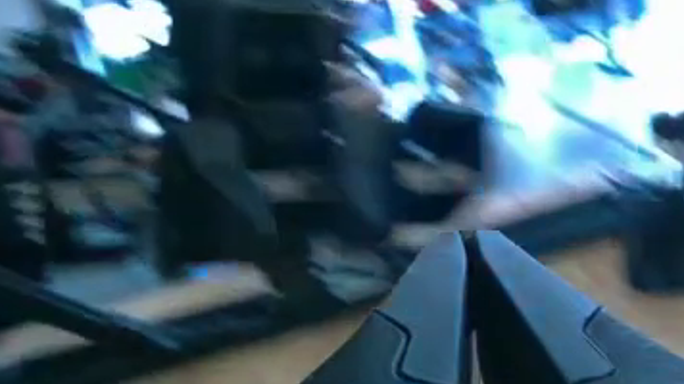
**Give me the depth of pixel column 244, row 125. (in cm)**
28.9

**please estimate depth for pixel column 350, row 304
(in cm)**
59.5

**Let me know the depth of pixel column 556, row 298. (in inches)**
3.0

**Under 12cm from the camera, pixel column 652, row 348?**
Yes

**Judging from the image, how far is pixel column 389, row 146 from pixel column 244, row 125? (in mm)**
66

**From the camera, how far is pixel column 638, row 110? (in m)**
3.316

